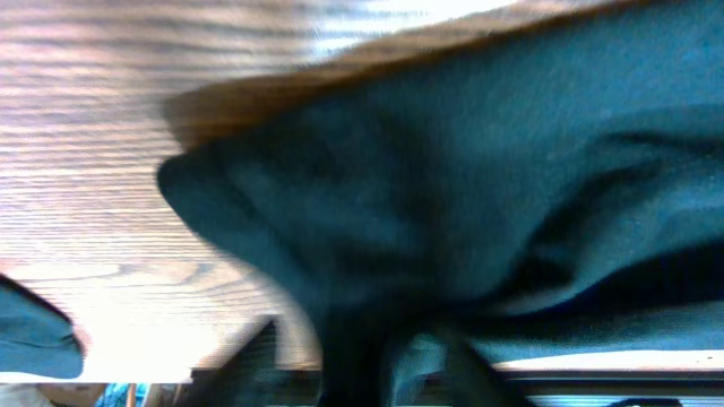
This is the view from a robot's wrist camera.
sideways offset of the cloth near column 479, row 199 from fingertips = 3.8 cm to the right
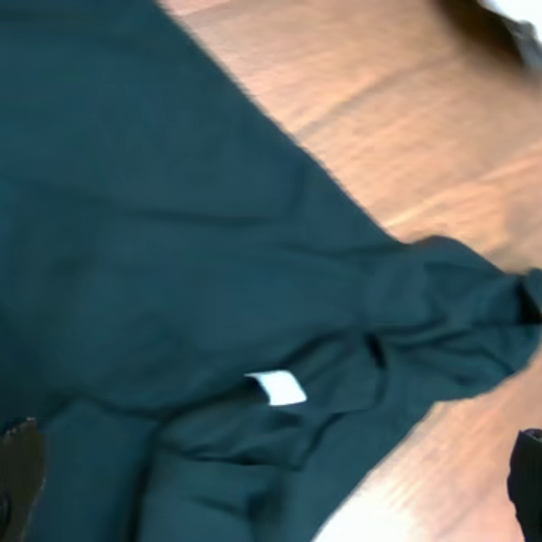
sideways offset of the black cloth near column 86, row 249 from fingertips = 13.4 cm to the left
